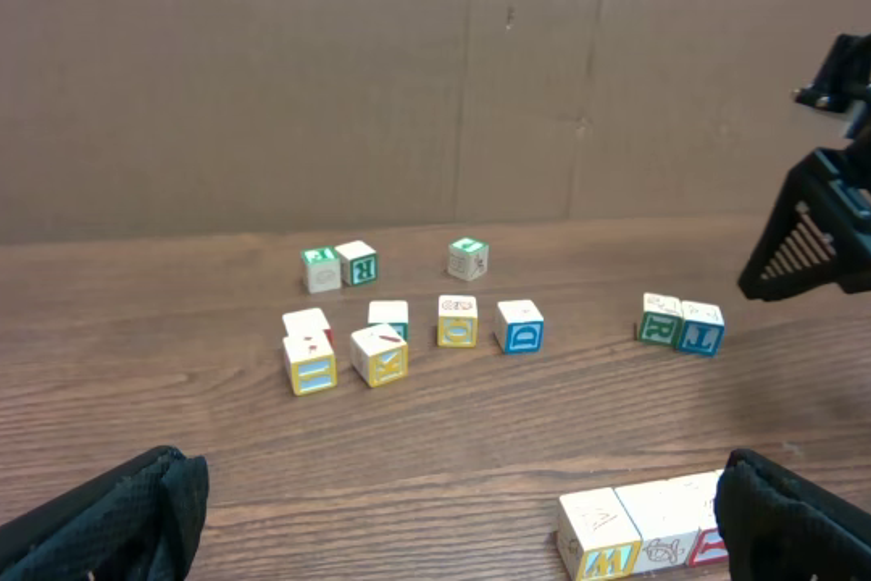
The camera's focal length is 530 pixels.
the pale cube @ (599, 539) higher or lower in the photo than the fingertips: lower
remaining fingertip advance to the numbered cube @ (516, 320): 28.3 cm
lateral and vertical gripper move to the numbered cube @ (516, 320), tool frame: right 5.8 cm and down 12.5 cm
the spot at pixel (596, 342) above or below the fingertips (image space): above
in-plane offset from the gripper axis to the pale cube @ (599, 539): right 7.4 cm and down 13.8 cm
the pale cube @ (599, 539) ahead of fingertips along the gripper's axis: 9.7 cm
